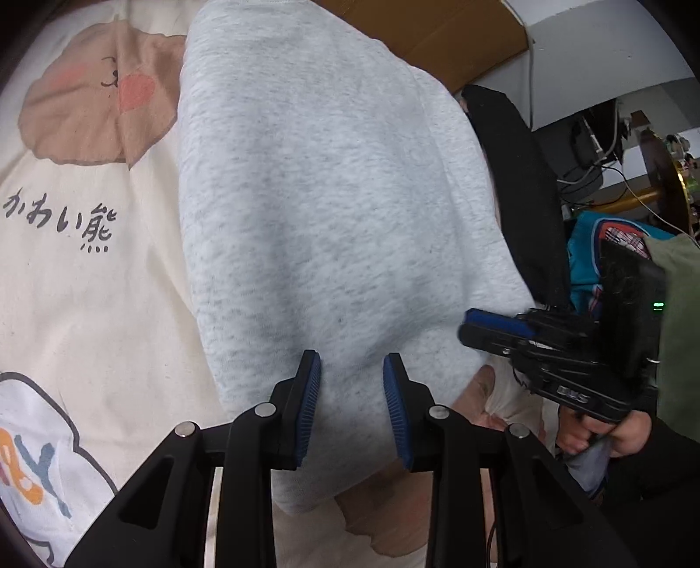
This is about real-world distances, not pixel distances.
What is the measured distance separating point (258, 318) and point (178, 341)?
0.044 metres

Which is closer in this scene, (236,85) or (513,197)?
(236,85)

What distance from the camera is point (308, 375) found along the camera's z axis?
9.9 cm

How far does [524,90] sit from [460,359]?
0.460 m

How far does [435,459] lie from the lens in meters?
0.065

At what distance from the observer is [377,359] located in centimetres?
14.2

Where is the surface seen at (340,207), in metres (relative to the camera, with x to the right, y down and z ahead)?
(-0.006, -0.042, 0.131)

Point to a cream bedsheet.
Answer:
[88,271]

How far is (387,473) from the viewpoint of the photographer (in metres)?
0.148

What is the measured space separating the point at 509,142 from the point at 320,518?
45.8cm

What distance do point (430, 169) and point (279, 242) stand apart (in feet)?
0.482

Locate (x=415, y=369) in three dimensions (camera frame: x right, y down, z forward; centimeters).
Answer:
(3.9, 4.8, 15.6)

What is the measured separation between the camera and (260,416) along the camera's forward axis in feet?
0.241

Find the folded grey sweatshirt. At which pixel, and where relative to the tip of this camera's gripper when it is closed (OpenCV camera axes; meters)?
(323, 209), offset (-0.013, -0.074, -0.004)

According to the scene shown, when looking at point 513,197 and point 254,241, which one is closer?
point 254,241

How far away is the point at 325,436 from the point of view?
116 millimetres

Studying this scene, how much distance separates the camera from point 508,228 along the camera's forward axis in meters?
0.267

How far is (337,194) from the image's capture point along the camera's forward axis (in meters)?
0.130

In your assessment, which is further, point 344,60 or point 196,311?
point 344,60
